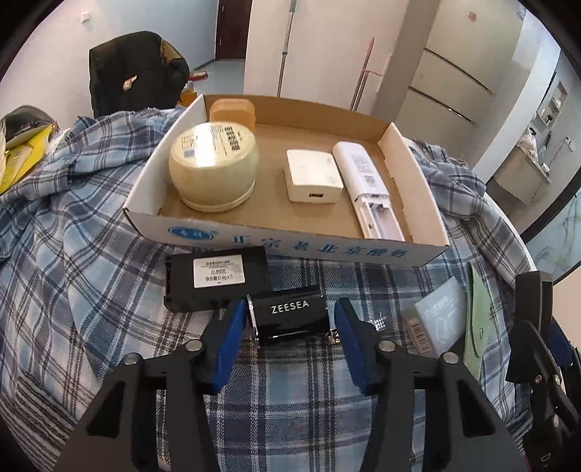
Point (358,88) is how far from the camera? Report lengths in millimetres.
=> About 1031 mm.
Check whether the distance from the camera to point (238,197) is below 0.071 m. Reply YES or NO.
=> NO.
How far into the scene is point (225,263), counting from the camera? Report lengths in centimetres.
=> About 13.3 cm.
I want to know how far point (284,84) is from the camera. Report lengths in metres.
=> About 1.236 m.
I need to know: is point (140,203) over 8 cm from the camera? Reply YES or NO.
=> YES.
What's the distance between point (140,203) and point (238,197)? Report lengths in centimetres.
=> About 7.6 cm.
